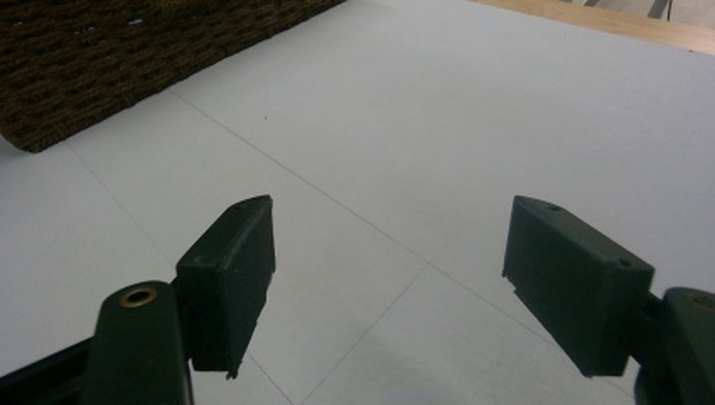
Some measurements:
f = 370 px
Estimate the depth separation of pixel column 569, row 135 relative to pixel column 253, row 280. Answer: approx. 16.0 cm
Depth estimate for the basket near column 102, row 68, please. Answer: approx. 28.9 cm
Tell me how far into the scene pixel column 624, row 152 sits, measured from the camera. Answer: approx. 22.9 cm
